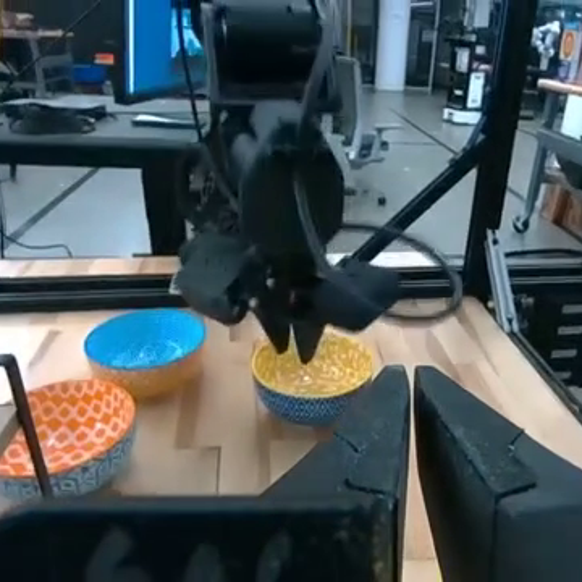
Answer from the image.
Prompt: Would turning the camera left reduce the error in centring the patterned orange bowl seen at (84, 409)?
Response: Yes

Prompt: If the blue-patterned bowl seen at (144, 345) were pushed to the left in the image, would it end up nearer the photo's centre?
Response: No

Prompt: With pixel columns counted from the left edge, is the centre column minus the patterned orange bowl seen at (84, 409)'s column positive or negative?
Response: Positive

